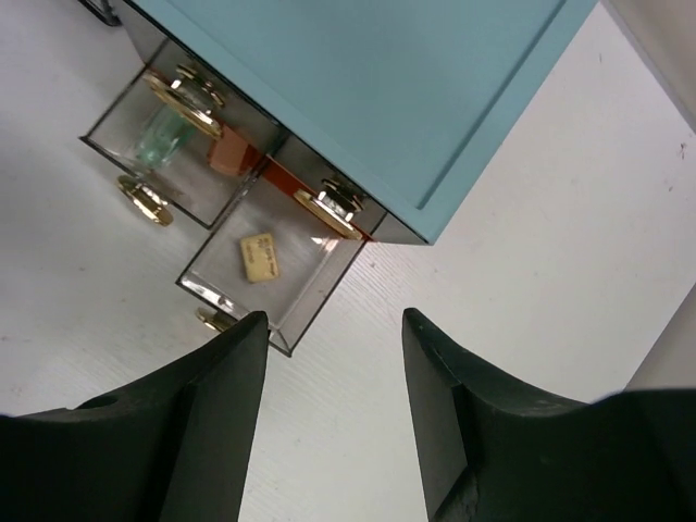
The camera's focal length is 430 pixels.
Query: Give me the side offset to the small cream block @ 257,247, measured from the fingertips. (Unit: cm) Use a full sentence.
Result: The lateral offset of the small cream block @ 257,247 from the gripper fingertips is 5.8 centimeters left.
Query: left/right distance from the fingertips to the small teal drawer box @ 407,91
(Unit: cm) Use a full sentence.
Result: To line the gripper up with the small teal drawer box @ 407,91, it needs to move 3.1 centimeters right.
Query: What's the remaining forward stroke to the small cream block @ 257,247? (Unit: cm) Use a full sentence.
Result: Looking down the gripper's axis, the fingertips are behind the small cream block @ 257,247 by 11.8 centimeters.
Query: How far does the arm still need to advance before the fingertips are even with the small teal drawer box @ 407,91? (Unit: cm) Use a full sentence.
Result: The along-axis distance from the fingertips to the small teal drawer box @ 407,91 works out to 9.7 centimeters.
